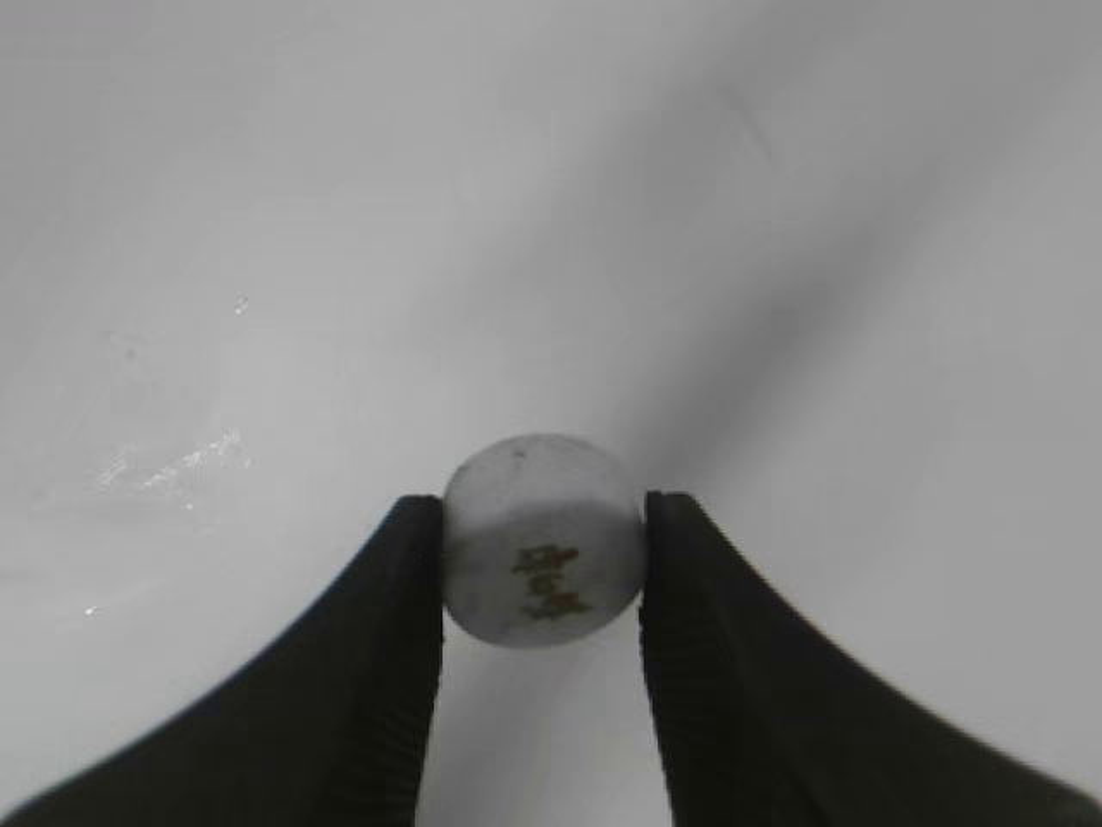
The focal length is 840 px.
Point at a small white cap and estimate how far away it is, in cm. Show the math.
Position in the image: (546, 540)
Edge pixels: (544, 433), (544, 646)
Size in pixels = 646 − 433 = 213 px
Real size ≈ 2.7 cm
Depth = focal length × real size / size in pixels = 840 × 2.7 / 213 = 10.6 cm
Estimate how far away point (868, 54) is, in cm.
31.0
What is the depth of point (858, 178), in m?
0.315
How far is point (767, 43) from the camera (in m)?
0.306
